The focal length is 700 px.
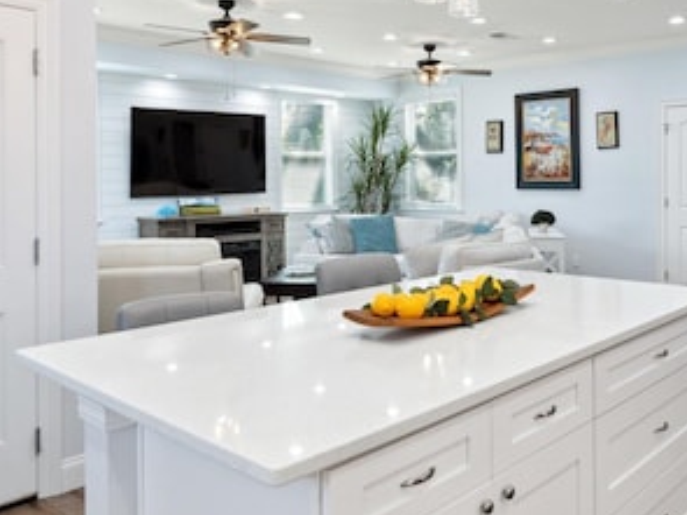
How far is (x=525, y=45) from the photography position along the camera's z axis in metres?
6.94

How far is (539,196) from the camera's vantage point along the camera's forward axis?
7762mm

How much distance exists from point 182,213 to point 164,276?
3.53 meters

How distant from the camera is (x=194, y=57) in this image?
23.3 ft

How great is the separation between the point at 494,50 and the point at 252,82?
2.69 meters

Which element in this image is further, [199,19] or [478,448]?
[199,19]

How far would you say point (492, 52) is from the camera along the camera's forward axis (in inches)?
291

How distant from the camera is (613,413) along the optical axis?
1.97 m

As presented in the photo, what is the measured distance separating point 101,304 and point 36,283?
2.37ft

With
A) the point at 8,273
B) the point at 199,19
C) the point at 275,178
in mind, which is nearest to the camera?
the point at 8,273

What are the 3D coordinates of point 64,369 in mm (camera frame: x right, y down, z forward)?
(-648, 251, 1751)

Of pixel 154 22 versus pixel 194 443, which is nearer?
pixel 194 443

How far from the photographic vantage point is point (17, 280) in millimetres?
2955

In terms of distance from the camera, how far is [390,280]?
3.06 m

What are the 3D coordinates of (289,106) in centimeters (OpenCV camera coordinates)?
(-63, -184, 834)

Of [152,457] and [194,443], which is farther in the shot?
[152,457]

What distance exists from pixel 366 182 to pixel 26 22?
6163 mm

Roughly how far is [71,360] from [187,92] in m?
5.93

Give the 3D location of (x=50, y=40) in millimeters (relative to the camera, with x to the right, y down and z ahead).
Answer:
(-1209, -908, 2916)

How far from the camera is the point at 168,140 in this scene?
23.4 ft

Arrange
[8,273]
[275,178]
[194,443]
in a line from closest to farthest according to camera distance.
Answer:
[194,443] < [8,273] < [275,178]

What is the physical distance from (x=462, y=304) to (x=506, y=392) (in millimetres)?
547

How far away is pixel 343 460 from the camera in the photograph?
4.03 ft
